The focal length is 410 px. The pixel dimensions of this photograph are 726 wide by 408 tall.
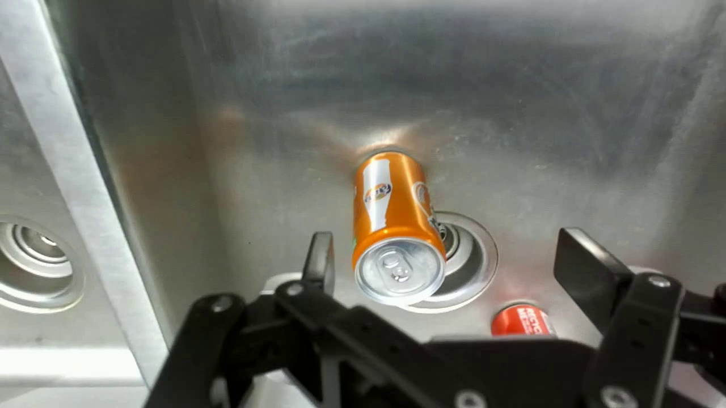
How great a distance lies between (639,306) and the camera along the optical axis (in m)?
0.097

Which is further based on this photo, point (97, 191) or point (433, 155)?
point (433, 155)

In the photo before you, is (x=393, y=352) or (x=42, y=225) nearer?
(x=393, y=352)

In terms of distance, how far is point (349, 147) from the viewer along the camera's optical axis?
311 millimetres

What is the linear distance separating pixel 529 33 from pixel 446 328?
0.926 ft

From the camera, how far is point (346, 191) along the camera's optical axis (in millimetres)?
331

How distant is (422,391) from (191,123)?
0.782 feet

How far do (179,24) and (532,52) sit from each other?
220 millimetres

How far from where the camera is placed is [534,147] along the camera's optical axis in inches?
12.21

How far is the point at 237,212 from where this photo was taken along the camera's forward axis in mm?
325

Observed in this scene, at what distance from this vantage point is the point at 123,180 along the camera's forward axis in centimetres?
19.6

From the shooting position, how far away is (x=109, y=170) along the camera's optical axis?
18.7 cm

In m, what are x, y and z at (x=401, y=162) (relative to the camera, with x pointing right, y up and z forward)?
(0.025, 0.026, 0.297)

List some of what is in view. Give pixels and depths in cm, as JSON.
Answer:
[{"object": "orange can", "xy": [395, 218], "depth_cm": 24.4}]

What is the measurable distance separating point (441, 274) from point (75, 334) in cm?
38.4

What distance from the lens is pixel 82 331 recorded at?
41.1cm

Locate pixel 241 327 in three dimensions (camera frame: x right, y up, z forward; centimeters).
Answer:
(-3.1, -3.2, 10.4)
